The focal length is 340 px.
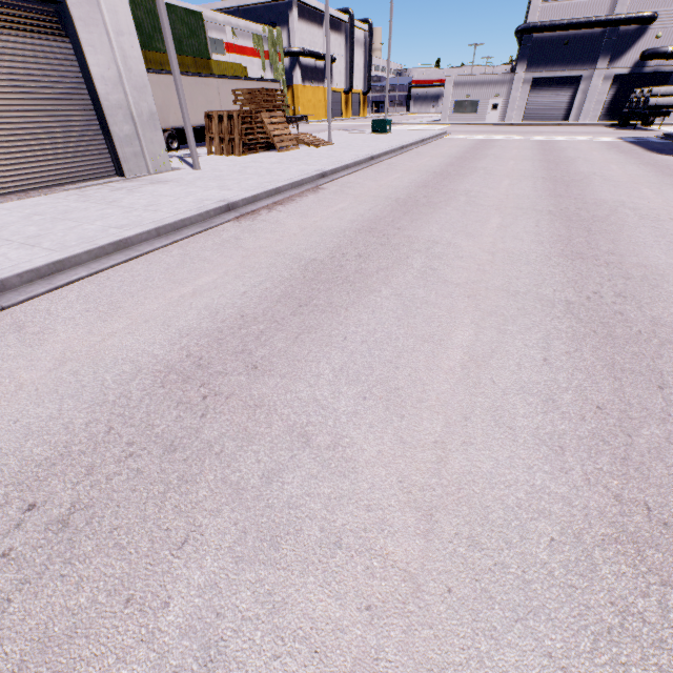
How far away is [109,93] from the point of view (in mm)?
10953

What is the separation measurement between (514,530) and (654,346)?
2.94 metres

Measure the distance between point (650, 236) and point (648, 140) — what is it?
80.6 feet

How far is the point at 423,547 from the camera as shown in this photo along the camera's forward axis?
197 cm

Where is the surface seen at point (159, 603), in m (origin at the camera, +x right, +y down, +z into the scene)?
(-0.93, 1.40, 1.77)

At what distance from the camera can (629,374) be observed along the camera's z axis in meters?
3.19

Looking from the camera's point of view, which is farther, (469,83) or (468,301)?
(469,83)

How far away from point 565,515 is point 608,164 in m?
17.6

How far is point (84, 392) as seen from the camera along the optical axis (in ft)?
10.2

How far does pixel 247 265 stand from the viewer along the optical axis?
555 cm

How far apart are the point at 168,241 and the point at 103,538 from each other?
5.63 meters

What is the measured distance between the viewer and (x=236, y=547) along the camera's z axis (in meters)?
1.99

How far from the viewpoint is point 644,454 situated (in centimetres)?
247

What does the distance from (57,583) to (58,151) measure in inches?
513

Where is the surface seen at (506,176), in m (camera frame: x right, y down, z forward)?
(6.11, -5.77, 12.11)

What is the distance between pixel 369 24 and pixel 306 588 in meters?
94.3

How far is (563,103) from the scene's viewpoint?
3972 cm

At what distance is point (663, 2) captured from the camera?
32.9m

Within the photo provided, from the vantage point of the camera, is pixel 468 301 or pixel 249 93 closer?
pixel 468 301

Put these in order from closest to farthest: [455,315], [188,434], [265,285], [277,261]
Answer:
[188,434] → [455,315] → [265,285] → [277,261]

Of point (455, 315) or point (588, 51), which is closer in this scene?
point (455, 315)

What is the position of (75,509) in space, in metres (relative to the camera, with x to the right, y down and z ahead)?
(-1.70, 1.13, 2.19)

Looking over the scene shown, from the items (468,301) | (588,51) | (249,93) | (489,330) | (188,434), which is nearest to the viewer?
(188,434)
